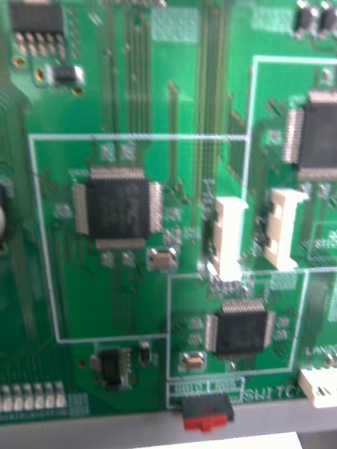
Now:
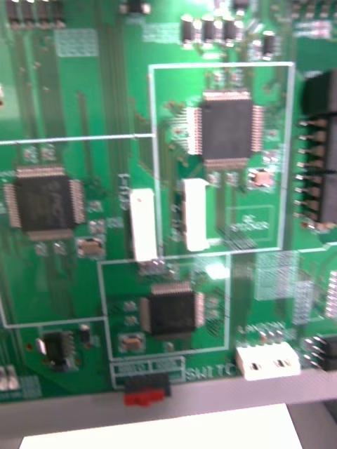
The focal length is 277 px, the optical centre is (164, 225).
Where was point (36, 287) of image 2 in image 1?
[96, 300]
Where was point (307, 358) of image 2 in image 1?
out of view
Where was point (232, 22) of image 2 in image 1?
out of view
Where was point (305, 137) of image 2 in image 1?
out of view
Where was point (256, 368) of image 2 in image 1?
[322, 393]
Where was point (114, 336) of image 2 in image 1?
[175, 354]
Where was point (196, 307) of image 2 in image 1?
[267, 327]
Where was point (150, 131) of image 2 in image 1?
[244, 133]
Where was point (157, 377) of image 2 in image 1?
[216, 399]
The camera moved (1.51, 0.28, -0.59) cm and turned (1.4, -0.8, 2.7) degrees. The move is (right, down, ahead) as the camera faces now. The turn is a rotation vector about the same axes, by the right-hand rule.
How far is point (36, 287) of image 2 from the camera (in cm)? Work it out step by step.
In image 1: (96, 300)
Lens distortion: small
Corrected for the turn = (96, 300) rotated by (-1.4, 0.8, -2.7) degrees = (103, 310)
Disparity in x = 103 - 36 = 67 px
Pixels from centre = 103 - 164 = -61 px
Depth = (focal length * move right - pixels from centre * move ahead) / disparity = (277 * 1.51 - (-61) * (-0.59)) / 67 = (418.27 - 35.99) / 67 = 382.28 / 67 = 5.7 cm
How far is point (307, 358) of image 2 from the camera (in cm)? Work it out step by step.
In image 1: out of view, so can't triangulate
Depth by eye ≈ 6.7 cm
